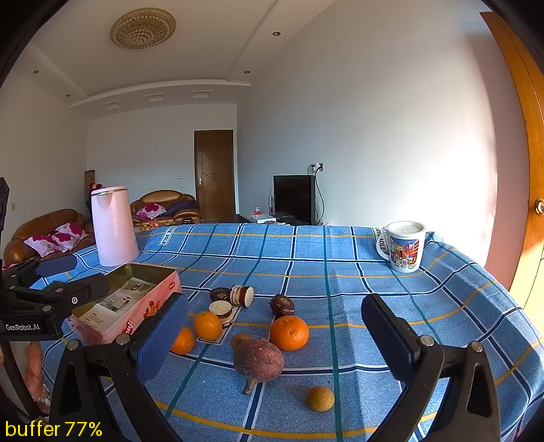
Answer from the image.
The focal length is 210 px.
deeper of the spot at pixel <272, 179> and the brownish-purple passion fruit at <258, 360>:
the spot at pixel <272, 179>
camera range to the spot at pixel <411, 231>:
39.1 cm
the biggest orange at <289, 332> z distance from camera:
21.8 cm
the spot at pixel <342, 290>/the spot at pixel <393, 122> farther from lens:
the spot at pixel <393, 122>
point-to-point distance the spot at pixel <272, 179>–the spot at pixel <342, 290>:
265.0 cm
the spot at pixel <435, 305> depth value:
25.7 cm
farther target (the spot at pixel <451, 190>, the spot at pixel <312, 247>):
the spot at pixel <451, 190>
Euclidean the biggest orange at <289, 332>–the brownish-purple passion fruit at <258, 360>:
6.1 cm
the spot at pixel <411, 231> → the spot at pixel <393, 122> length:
102.8 cm
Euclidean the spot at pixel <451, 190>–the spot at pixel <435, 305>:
89.3 cm
